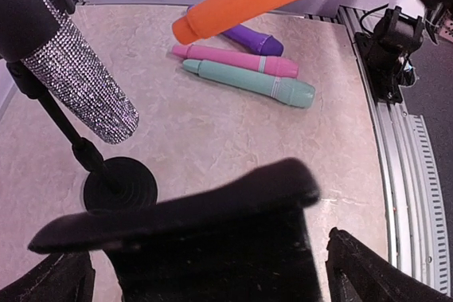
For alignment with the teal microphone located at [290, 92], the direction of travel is right.
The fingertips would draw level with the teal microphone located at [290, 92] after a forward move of 35.1 centimeters.
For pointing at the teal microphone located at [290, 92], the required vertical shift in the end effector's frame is down.
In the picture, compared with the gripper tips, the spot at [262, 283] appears lower.
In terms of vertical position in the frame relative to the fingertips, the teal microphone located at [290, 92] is further up.
